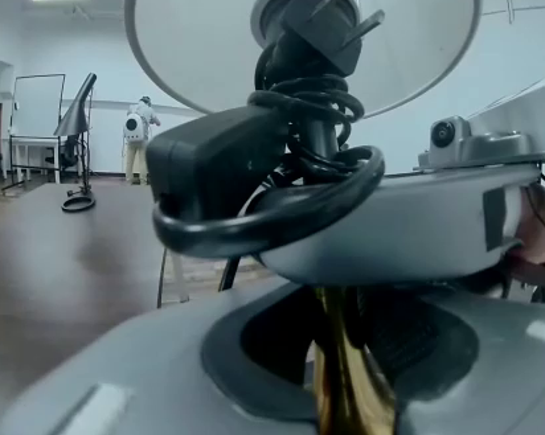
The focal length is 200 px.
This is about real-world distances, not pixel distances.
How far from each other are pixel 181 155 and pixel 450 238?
8.5 centimetres

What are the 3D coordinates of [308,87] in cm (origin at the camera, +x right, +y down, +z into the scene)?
(1.3, -5.6, 7.4)

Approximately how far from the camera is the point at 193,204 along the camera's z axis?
0.06 m

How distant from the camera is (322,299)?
7.8 centimetres

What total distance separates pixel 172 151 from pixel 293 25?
69 mm

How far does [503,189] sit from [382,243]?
4.9cm

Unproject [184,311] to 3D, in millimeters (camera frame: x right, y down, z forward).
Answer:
(-26, 27, 57)

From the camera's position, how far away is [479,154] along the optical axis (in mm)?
72

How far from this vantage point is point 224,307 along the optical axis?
0.196 ft

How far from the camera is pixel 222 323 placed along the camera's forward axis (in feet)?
0.17

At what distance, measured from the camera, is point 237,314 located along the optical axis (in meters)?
0.06

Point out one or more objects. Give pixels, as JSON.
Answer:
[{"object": "brass stem", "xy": [349, 401]}, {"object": "black cord", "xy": [291, 163]}]

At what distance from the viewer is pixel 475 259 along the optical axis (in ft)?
0.15

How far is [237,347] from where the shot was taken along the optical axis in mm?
47

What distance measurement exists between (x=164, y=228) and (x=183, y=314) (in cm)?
2.6
